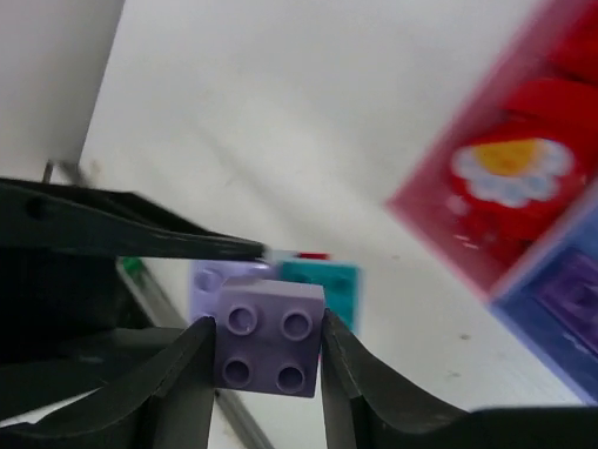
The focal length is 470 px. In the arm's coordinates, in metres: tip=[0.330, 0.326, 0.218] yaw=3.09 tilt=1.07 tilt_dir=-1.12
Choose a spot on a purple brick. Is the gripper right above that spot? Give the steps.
Purple brick: at (268, 321)
Spot straight below the gripper: (269, 323)
Gap right in the picture ~ 0.010 m
Gap up in the picture ~ 0.003 m
Picture right, in the arm's axes = (cos(yaw), sin(yaw)) = (cos(3.09), sin(3.09)) = (-0.999, 0.052)
Picture up, in the arm's axes = (-sin(yaw), cos(yaw)) = (-0.052, -0.999)
Move = gap right * picture right + gap up * picture up = 0.010 * (-0.999, 0.052) + 0.003 * (-0.052, -0.999) = (-0.010, -0.002) m
New position = tip + move = (0.330, 0.326) + (-0.010, -0.002) = (0.320, 0.324) m
Distance to move = sqrt((-0.010)**2 + (-0.002)**2) = 0.010 m
Lined up (within 0.02 m)? 0.010 < 0.02, so yes
